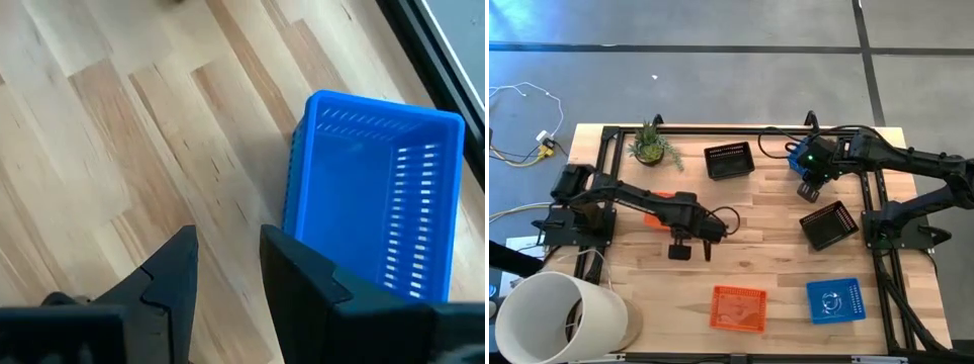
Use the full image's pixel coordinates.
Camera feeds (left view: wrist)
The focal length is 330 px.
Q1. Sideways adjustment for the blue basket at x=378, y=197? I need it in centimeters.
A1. 14.9 centimeters right, more or less.

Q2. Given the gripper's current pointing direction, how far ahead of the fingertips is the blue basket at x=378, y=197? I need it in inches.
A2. Roughly 6.8 inches ahead of the tips.

